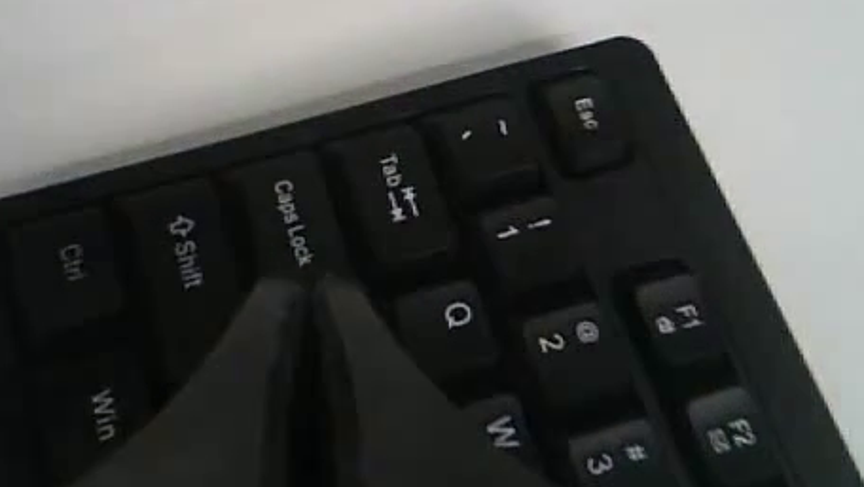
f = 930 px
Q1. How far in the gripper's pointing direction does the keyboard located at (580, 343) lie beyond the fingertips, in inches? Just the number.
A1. 1.2

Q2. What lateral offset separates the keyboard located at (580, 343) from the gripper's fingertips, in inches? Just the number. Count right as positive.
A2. 1.8

